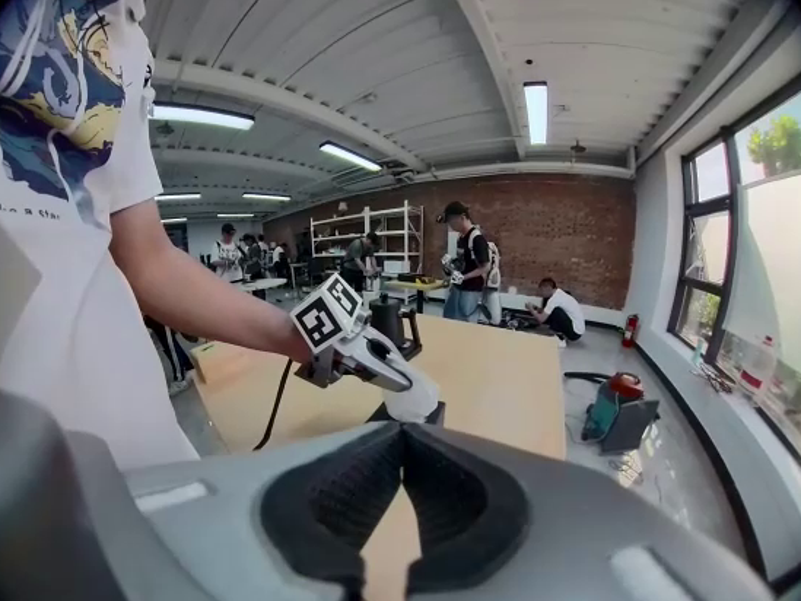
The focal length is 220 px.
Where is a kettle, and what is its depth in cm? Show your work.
Pixel: (387, 311)
Opposite edges: (376, 301), (421, 345)
Apparent size = sqrt((421 - 376)**2 + (345 - 301)**2) = 63 px
Physical size ~ 20.4 cm
Distance = focal length * physical size / apparent size = 220 * 20.4 / 63 = 71.2 cm
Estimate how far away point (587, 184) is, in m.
2.607
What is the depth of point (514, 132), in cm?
212.7
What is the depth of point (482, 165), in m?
3.150
